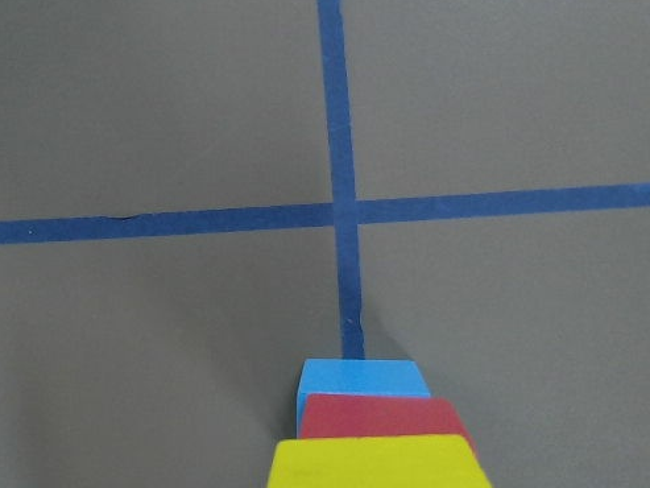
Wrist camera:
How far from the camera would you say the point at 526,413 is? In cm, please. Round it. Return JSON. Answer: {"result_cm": 27}
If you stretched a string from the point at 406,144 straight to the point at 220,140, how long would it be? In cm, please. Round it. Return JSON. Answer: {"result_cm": 8}
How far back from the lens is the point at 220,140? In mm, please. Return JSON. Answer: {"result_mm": 265}
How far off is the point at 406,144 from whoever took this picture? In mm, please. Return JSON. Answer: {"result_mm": 263}
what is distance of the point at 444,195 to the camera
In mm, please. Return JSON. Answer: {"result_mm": 264}
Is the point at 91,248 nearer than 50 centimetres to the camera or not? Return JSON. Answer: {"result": true}
